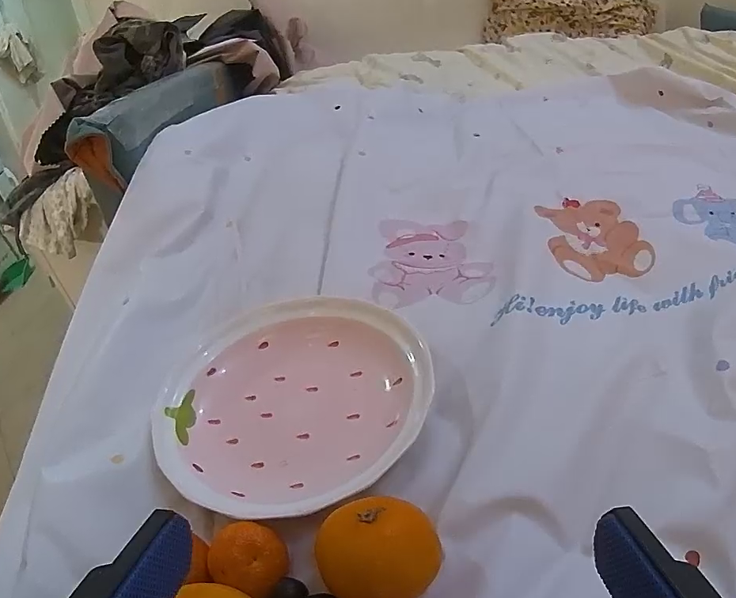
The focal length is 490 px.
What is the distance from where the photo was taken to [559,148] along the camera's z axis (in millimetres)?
583

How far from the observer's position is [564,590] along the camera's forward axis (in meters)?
0.19

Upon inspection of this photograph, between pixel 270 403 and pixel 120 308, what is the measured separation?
0.641 feet

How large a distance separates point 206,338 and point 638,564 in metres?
0.39

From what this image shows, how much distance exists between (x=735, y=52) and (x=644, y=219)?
0.86 m

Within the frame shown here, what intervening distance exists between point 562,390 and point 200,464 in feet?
0.79

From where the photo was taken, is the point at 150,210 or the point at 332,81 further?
the point at 332,81

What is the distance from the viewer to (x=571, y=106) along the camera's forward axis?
72.9 centimetres

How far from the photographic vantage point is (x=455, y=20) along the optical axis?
1.48m

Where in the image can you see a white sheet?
[573,403]

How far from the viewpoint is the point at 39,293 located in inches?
75.41

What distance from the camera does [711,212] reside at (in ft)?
1.37

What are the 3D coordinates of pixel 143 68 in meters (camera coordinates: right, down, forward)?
(-0.423, -0.451, 0.782)

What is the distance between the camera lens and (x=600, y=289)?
1.203ft

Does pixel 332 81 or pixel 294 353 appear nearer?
pixel 294 353

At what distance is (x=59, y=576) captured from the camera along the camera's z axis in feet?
0.73

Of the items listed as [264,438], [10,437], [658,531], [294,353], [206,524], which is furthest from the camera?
[10,437]

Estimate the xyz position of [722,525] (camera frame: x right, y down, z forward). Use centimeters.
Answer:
(18.8, 11.2, 18.5)
